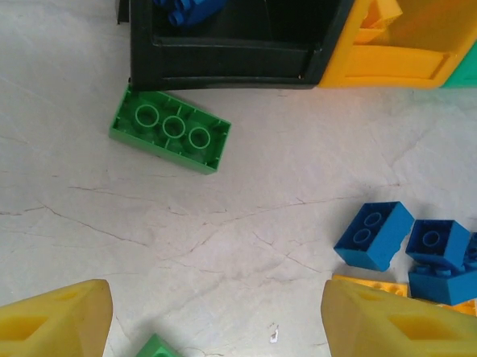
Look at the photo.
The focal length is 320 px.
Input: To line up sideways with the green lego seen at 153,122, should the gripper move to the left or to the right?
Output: left
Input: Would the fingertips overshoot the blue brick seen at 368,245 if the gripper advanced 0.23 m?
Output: yes
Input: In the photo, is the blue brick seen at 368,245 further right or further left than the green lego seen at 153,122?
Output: right
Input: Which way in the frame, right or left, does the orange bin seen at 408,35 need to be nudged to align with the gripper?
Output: left
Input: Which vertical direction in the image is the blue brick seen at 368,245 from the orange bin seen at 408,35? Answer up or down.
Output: down
